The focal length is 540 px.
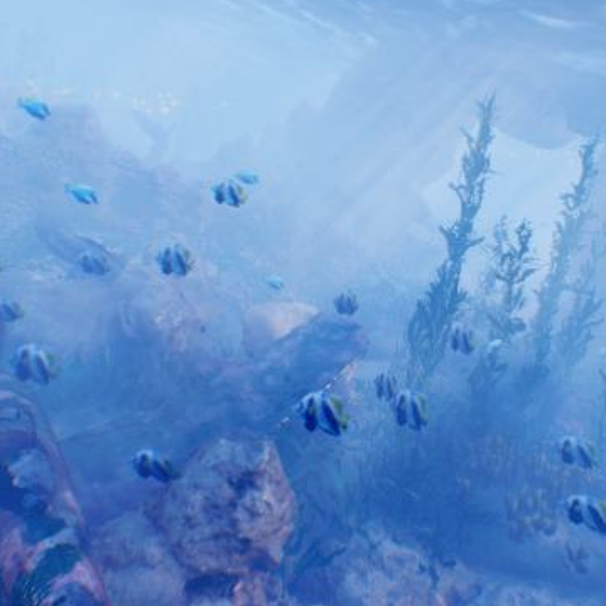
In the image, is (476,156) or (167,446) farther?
(476,156)

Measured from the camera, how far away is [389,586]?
351 inches

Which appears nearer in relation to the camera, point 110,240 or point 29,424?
point 29,424

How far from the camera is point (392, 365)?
659 inches

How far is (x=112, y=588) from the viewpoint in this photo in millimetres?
6855

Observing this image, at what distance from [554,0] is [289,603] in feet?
57.8

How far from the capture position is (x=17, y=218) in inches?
800

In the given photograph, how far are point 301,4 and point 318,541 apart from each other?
27.0m

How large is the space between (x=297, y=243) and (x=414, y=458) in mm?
15258

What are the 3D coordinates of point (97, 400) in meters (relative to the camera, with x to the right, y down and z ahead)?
(-4.01, 1.85, 12.07)

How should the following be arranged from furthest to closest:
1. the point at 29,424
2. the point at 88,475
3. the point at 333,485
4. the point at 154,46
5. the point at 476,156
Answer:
the point at 154,46 > the point at 476,156 > the point at 333,485 > the point at 88,475 > the point at 29,424

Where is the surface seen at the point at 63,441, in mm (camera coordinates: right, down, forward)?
(-3830, 2177, 10073)

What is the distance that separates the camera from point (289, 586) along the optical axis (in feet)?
30.4

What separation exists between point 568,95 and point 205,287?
1849 cm

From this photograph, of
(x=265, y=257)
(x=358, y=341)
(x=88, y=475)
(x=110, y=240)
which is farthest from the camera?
(x=265, y=257)

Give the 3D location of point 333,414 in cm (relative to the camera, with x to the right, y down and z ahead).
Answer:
(38, 119, 621)

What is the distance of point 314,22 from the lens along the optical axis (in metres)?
31.1

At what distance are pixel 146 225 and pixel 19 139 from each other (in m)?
5.46

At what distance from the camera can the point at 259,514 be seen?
23.5 ft

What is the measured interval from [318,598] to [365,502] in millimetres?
1726

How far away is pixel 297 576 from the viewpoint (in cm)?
936

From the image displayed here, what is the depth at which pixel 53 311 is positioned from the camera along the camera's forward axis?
47.8ft

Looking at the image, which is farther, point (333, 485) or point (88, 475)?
point (333, 485)
